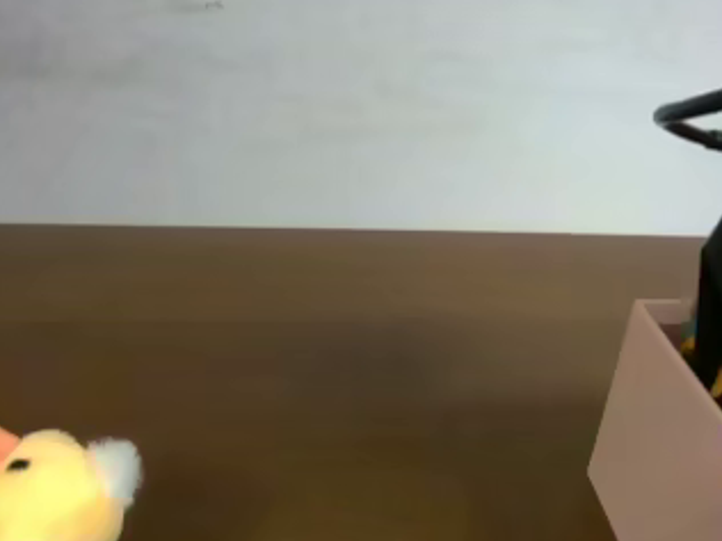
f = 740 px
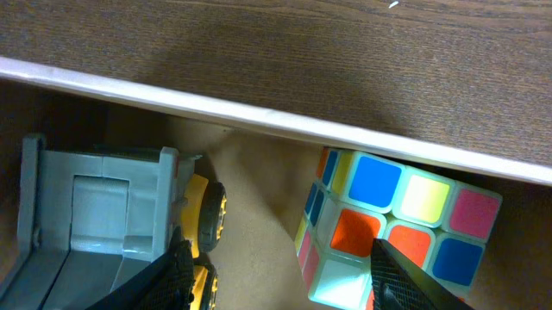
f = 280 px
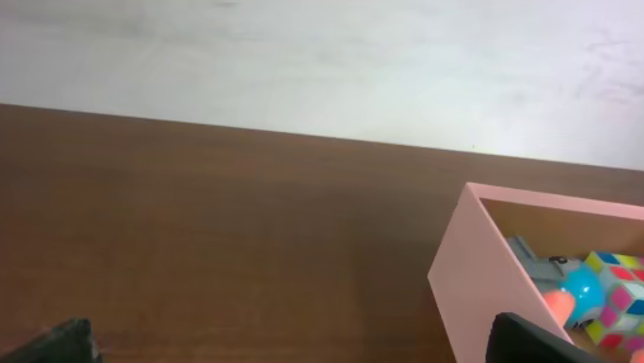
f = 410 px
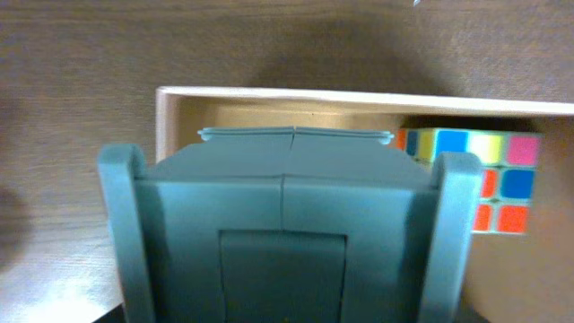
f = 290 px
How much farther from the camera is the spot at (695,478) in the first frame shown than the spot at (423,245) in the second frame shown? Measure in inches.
5.8 inches

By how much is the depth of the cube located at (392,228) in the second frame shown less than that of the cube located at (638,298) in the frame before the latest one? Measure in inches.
8.5 inches

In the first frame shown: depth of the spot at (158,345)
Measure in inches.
About 18.2 inches

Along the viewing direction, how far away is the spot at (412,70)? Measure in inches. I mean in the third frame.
About 24.4 inches

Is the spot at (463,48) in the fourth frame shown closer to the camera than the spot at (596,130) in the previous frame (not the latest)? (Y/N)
Y

